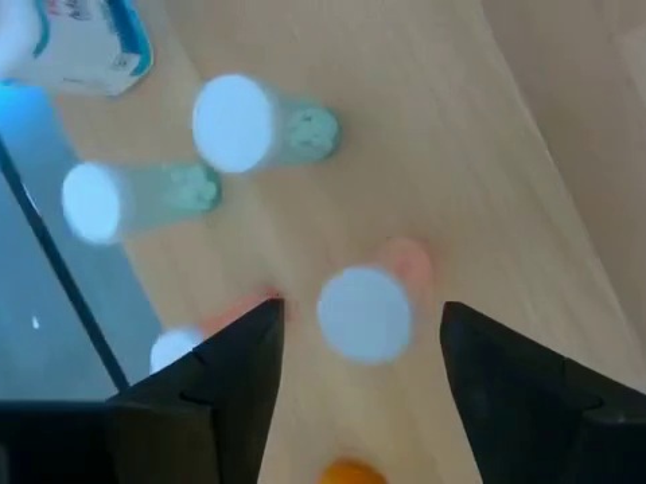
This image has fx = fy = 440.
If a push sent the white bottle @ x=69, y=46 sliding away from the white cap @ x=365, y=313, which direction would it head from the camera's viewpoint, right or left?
left
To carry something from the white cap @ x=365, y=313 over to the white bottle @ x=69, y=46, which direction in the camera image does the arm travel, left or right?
left
